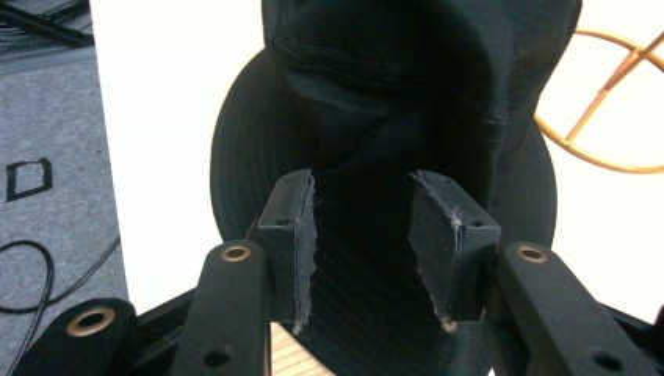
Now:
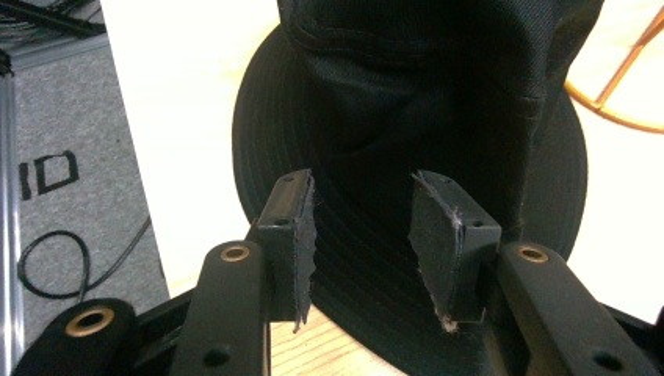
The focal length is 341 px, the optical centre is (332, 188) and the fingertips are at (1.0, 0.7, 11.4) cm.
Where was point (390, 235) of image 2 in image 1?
[361, 256]
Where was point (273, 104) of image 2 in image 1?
[255, 120]
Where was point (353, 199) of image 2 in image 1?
[327, 219]
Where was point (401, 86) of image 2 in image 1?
[377, 107]
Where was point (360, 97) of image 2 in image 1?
[338, 116]
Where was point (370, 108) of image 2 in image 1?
[347, 127]
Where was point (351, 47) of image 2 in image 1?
[329, 66]
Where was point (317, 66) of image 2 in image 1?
[296, 83]
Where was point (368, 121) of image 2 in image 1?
[343, 139]
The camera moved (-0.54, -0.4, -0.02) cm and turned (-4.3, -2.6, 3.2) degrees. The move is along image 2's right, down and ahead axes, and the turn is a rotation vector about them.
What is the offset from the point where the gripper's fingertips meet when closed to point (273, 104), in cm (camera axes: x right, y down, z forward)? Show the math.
Same point in image 1: (255, 120)
Lens distortion: small
With the camera's turn undone = (255, 120) rotated by (4.3, 2.6, -3.2) degrees = (266, 98)
Parallax in x = 266 - 273 = -7 px, too small to triangulate
Estimated depth: about 25.1 cm
Right of the camera = (x - centre x) * depth / focal length = (273 - 332) * 25.1 / 341 = -4.3 cm
Down from the camera = (y - centre y) * depth / focal length = (104 - 188) * 25.1 / 341 = -6.2 cm
Offset = (right, down, depth) - fingertips = (-4.3, -6.2, 25.1) - (1.0, 0.7, 11.4) = (-5.3, -6.9, 13.7) cm
Would closing now pinch that exact spot? no
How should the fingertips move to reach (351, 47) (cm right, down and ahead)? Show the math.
Same point in image 1: (329, 66)
Lens distortion: small
With the camera's turn undone = (329, 66) rotated by (4.3, 2.6, -3.2) degrees = (337, 36)
Parallax in x = 337 - 351 = -14 px
Pixels from centre = 337 - 332 = 5 px
Depth = (focal length * move right - pixels from centre * move ahead) / parallax = (341 * (-0.54) - 5 * (-0.02)) / (-14) = (-184.14 - (-0.1)) / (-14) = -184.04 / (-14) = 13.1 cm
Right of the camera = (x - centre x) * depth / focal length = (351 - 332) * 13.1 / 341 = 0.7 cm
Down from the camera = (y - centre y) * depth / focal length = (47 - 188) * 13.1 / 341 = -5.4 cm
Offset = (right, down, depth) - fingertips = (0.7, -5.4, 13.1) - (1.0, 0.7, 11.4) = (-0.3, -6.1, 1.7) cm
Would closing now pinch that exact spot? no
